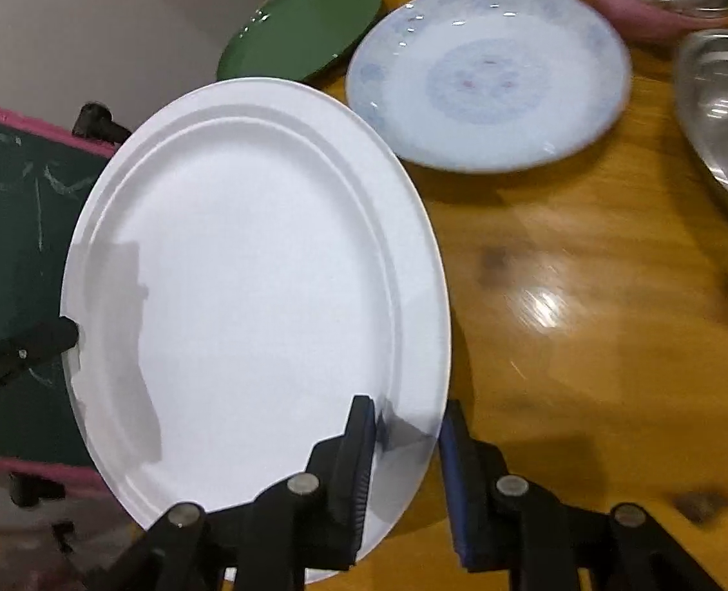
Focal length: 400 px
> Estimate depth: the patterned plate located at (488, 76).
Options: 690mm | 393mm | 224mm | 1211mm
224mm
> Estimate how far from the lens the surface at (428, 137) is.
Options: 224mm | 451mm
224mm
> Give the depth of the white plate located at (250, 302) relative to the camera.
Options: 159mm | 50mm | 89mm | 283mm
159mm
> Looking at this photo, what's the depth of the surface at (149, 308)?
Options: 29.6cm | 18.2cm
18.2cm
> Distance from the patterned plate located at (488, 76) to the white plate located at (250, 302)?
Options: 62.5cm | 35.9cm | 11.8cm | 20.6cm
20.6cm
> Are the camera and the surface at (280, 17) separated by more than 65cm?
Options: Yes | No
No
